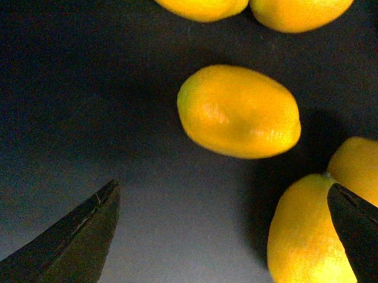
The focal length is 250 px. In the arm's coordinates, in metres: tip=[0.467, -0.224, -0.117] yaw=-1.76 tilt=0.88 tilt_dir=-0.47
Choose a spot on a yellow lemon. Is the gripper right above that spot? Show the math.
Yellow lemon: pixel (239, 111)
Going straight down, the gripper lands at: (178, 199)
Offset right in the image ~ 0.020 m
Offset up in the image ~ 0.046 m
Image right, in the arm's axes = (cos(yaw), sin(yaw)) = (cos(-1.76), sin(-1.76)) = (-0.188, -0.982)
Image up, in the arm's axes = (-sin(yaw), cos(yaw)) = (0.982, -0.188)
Move = offset right * image right + offset up * image up = 0.020 * (-0.188, -0.982) + 0.046 * (0.982, -0.188) = (0.041, -0.028) m
Goal = tip + move = (0.467, -0.224) + (0.041, -0.028) = (0.508, -0.252) m
Distance to move = sqrt(0.041**2 + (-0.028)**2) = 0.050 m
Lined up (within 0.02 m)? 0.050 >= 0.02, so no
